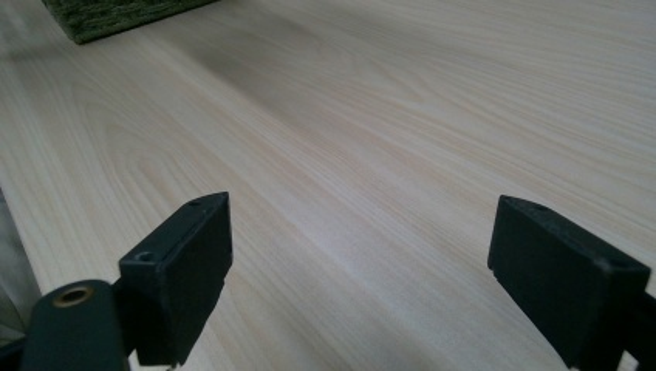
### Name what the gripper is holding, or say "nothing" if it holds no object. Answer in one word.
Nothing

### The spot at pixel <276, 87> and the basket seen at <116, 16>: how much farther off is the second one? Answer in a sentence.
The depth gap between the spot at pixel <276, 87> and the farther basket seen at <116, 16> is 75 mm.

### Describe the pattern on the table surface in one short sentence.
The table surface has a pale wood-grain pattern of fine streaks.

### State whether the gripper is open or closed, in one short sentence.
The gripper is open.

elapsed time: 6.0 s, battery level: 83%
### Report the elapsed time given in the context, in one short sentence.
The elapsed time is 6.0 s.

